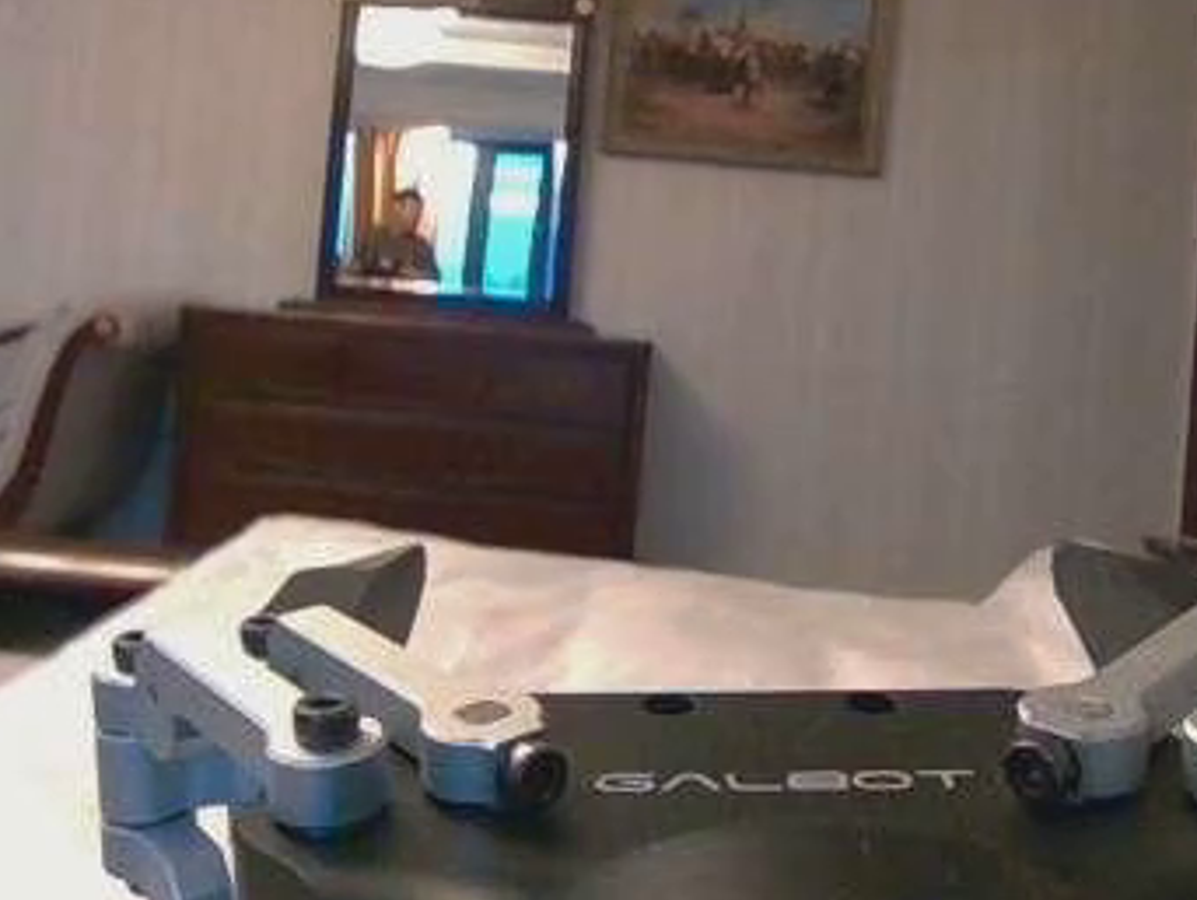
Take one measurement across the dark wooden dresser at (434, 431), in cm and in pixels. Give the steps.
Real size ~ 110.6 cm
Edge pixels: (179, 425), (641, 437)
Size in pixels = sqrt((641 - 179)**2 + (437 - 425)**2) = 462 px
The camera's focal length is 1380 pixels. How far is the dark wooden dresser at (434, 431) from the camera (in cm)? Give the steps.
Distance from the camera = focal length * real size / size in pixels = 1380 * 110.6 / 462 = 330.4 cm
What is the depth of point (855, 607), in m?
1.813
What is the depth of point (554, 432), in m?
3.313
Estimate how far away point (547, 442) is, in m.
3.311
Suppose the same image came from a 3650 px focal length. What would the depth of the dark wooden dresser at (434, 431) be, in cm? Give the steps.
Distance from the camera = focal length * real size / size in pixels = 3650 * 110.6 / 462 = 873.8 cm
